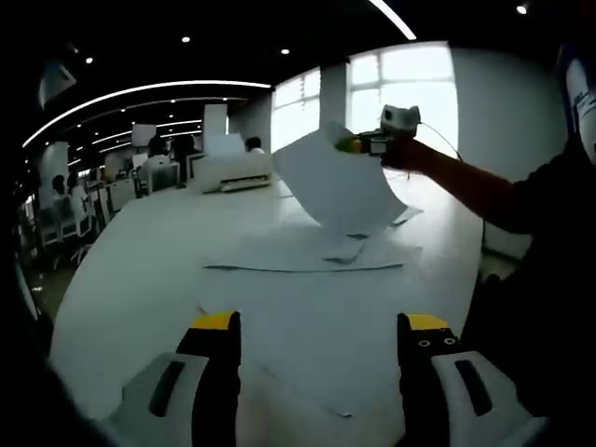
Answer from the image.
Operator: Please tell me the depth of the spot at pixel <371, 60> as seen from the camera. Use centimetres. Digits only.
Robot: 217.4
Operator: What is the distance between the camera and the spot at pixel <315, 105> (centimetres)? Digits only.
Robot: 323.7
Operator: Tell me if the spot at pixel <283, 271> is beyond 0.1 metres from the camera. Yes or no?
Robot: yes
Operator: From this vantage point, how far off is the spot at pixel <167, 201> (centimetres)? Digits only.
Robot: 62.3
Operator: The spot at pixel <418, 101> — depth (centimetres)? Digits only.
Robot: 191.7
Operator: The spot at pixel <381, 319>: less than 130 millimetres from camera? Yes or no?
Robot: no
